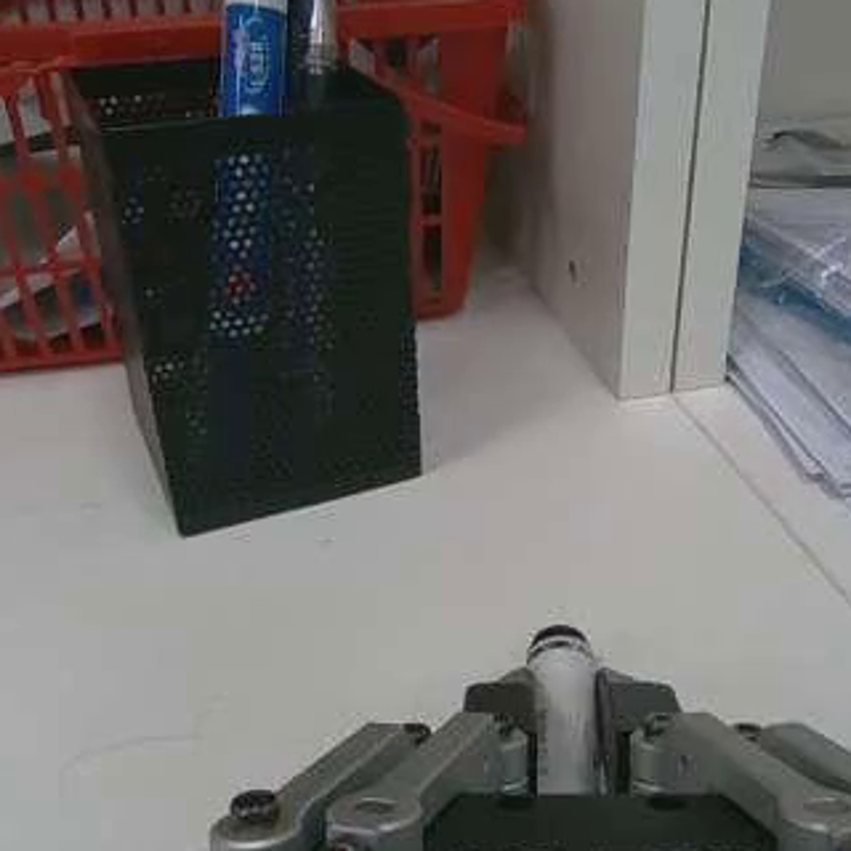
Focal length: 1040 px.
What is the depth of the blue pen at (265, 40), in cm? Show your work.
Actual size ≈ 1.7 cm
Opposite edges: (223, 39), (289, 41)
Apparent size = √((289 − 223)² + (41 − 39)²) = 66 px
Distance from the camera = focal length × actual size / apparent size = 1040 × 1.7 / 66 = 26.8 cm
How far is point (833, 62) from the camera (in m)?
0.56
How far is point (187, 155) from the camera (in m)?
0.23
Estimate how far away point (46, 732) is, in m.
0.22
